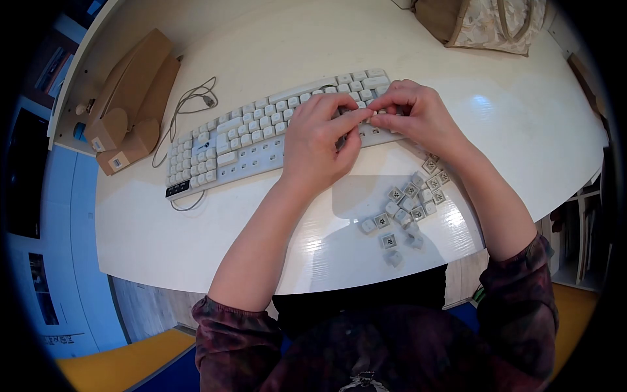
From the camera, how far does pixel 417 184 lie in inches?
9.06

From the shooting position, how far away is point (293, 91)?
27.9 cm

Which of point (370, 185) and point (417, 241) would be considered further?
point (370, 185)

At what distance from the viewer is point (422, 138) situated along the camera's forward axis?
0.628ft

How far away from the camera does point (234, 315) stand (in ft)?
0.67

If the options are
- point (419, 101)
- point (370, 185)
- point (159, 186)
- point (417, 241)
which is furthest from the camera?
point (159, 186)

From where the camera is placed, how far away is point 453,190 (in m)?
0.22

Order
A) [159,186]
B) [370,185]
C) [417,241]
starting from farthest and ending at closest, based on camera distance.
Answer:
[159,186] → [370,185] → [417,241]

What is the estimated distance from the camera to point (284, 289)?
26.2 centimetres

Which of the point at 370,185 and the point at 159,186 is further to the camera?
the point at 159,186

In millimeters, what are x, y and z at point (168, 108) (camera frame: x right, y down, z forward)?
(-363, -216, 389)

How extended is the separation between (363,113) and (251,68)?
0.863 ft

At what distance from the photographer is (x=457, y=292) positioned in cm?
74.4

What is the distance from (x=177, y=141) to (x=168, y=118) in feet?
0.44

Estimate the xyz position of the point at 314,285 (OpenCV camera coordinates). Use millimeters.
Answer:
(7, 126, 252)

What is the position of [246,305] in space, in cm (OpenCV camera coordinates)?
(-8.1, 14.4, 21.8)

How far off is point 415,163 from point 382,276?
0.513 feet

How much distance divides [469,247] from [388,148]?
184mm

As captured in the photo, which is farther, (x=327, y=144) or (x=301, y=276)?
(x=301, y=276)

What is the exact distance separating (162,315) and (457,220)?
2.10m

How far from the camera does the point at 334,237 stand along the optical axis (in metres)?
0.25

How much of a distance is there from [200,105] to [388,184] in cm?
38.2

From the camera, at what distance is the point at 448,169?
22.1 cm
